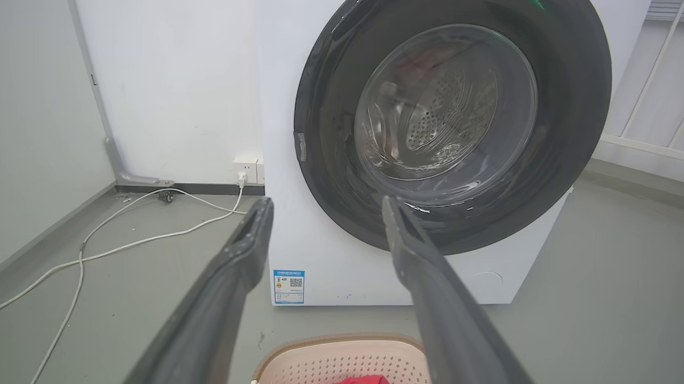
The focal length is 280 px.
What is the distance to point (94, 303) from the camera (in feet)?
2.290

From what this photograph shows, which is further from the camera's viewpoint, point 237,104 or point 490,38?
point 237,104

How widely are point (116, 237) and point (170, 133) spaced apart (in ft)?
1.420

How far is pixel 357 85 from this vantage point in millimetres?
429

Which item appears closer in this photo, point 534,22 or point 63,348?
point 534,22

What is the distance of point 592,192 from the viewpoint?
4.635 feet

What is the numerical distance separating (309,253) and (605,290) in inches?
36.46

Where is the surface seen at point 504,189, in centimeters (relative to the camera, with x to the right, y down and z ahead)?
(30.0, -0.5, 51.9)

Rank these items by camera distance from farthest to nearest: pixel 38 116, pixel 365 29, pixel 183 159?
1. pixel 183 159
2. pixel 38 116
3. pixel 365 29

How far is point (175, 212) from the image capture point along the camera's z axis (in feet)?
3.588

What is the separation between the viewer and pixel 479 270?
0.678 metres

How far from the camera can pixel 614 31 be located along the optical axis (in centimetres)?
42.5

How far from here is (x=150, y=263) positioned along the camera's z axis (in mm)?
841

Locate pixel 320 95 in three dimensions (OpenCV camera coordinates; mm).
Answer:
(-32, -146, 416)

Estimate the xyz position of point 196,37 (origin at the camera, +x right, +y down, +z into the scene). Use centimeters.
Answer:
(-49.6, -52.8, 91.5)

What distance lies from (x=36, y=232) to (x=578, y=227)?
1928mm

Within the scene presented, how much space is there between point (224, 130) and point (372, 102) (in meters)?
0.819

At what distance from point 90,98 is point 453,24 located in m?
1.202

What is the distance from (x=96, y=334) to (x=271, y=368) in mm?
500

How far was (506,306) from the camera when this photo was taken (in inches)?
30.87

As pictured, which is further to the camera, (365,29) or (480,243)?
(480,243)

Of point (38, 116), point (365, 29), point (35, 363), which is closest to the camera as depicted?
point (365, 29)

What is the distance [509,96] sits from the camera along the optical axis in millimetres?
470
